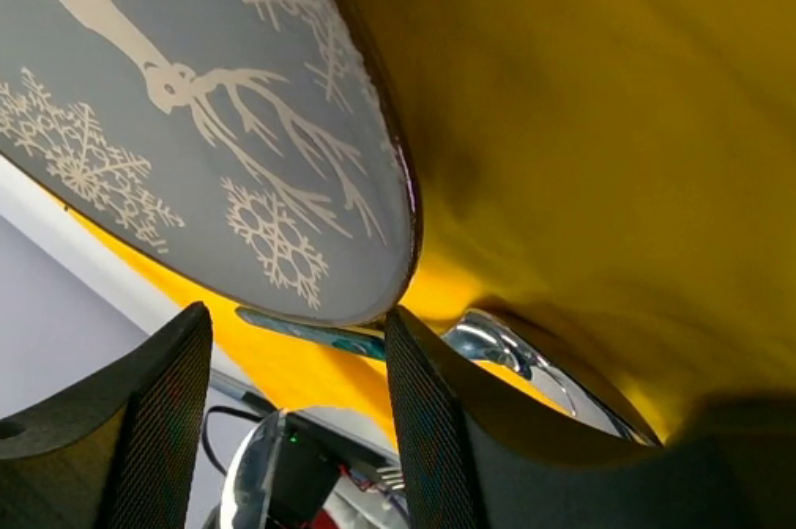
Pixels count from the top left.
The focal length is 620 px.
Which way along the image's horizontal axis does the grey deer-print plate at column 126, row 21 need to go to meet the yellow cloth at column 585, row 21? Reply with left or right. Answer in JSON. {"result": "right"}
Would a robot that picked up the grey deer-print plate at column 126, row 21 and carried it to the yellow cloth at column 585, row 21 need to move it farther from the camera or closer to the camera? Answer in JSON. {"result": "closer"}
